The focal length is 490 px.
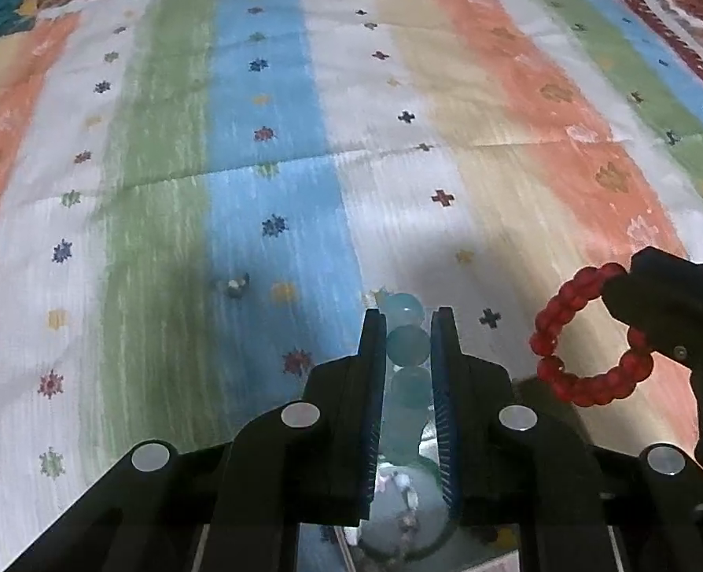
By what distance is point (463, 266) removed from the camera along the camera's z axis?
37.0cm

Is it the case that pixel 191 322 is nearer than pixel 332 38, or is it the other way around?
pixel 191 322

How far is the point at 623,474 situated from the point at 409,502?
0.235 metres

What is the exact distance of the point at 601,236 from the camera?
15.39 inches

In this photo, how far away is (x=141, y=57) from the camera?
1.631 ft

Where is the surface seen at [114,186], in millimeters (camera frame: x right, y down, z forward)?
(-218, -82, 397)

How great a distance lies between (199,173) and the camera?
0.414 metres

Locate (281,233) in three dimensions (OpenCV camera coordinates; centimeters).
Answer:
(-5.6, -4.1, 38.3)

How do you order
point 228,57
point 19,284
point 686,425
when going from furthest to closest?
point 228,57
point 19,284
point 686,425

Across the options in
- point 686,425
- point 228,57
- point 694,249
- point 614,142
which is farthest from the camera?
point 228,57

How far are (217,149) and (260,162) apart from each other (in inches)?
1.86

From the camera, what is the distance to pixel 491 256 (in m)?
0.376

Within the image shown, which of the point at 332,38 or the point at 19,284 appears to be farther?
the point at 332,38

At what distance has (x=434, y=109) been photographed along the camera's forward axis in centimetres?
46.4

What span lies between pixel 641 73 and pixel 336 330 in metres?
0.568

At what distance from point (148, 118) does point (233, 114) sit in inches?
3.67

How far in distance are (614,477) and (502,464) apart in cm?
1.9

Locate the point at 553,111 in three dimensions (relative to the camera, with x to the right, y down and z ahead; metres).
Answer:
(0.223, -0.190, 0.476)

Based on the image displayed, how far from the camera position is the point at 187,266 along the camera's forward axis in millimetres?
361

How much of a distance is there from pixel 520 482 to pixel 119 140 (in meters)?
0.474

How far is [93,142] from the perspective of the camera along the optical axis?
425 millimetres

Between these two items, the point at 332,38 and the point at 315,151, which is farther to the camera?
the point at 332,38

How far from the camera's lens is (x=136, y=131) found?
17.17 inches
